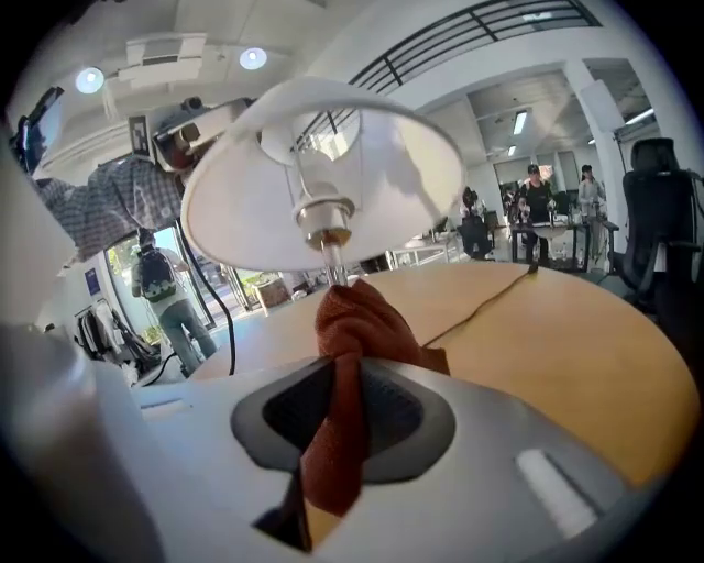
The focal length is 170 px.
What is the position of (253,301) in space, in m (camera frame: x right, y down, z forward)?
(-2.084, 0.534, 3.320)

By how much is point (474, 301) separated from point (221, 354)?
2.154 ft

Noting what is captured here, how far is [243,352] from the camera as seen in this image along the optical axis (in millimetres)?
375

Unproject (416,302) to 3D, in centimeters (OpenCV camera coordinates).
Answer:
(16.3, 6.2, 38.3)

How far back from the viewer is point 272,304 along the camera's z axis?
10.462 ft

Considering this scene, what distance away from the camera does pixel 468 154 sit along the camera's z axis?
3.126m

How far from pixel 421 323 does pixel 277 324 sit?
42.1 centimetres

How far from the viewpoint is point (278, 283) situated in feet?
10.893

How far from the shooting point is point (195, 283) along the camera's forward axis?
259.1cm

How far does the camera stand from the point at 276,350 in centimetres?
35.4

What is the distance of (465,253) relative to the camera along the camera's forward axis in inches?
97.57

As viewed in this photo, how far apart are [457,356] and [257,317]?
320.3cm

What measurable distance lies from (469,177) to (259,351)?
21.325 ft

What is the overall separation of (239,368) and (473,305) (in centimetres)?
52.6

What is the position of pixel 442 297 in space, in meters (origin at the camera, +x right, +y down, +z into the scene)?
(0.223, 0.048, 0.364)

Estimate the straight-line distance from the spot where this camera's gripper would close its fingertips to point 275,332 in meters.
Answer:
0.411

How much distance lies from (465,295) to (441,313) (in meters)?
0.093

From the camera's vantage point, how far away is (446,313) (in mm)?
300

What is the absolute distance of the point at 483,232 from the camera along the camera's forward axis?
80.50 inches
